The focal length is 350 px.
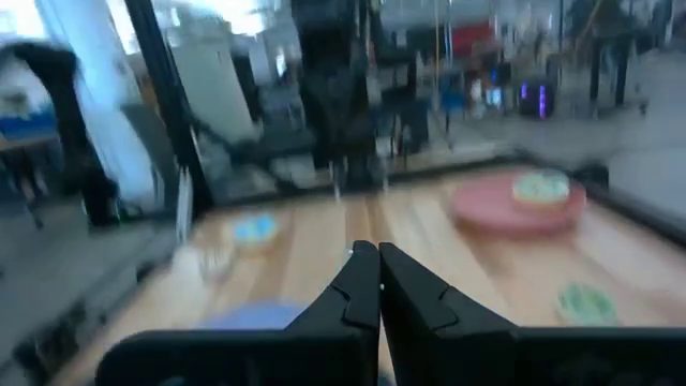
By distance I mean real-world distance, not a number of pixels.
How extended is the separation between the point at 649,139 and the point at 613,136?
22.0 cm

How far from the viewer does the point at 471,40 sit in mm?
3292

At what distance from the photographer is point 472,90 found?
3.445 metres

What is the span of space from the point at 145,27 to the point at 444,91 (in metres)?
3.186

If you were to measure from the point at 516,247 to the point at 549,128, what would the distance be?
3.419 metres

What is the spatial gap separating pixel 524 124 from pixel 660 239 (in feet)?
11.530

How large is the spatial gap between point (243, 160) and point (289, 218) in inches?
7.76

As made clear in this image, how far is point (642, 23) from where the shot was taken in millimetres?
2995

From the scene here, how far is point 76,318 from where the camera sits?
16.73 inches

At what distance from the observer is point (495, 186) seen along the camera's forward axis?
0.618 meters

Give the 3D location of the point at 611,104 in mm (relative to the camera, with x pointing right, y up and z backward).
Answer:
(2576, 863, -3301)

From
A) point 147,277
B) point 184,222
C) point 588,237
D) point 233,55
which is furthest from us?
point 233,55

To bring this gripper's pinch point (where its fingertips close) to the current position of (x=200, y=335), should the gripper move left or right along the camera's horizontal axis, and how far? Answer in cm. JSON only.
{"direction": "left", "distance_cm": 2.5}

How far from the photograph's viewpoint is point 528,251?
17.77 inches

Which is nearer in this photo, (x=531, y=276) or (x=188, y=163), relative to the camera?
(x=531, y=276)

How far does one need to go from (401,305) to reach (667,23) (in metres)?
4.236

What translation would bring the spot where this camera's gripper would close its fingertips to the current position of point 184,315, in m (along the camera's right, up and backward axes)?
(-0.214, -0.137, -0.336)

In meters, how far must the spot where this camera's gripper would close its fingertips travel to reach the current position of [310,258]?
0.435

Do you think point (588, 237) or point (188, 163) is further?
point (188, 163)

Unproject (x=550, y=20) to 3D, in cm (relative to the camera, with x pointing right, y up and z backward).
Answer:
(194.8, 162.9, -323.1)

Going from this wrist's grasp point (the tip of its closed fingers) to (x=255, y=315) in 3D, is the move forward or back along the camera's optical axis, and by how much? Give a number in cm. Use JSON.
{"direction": "forward", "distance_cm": 27.9}

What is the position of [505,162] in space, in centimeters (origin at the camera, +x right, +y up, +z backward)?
(35.3, 7.0, -75.1)

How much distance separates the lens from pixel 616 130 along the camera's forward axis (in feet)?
9.585

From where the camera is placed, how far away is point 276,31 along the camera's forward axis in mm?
2125

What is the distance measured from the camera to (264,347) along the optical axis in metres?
0.035

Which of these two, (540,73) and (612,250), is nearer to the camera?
(612,250)

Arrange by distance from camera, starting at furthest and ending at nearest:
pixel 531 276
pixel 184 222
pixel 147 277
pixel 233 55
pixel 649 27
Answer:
pixel 649 27, pixel 233 55, pixel 184 222, pixel 147 277, pixel 531 276
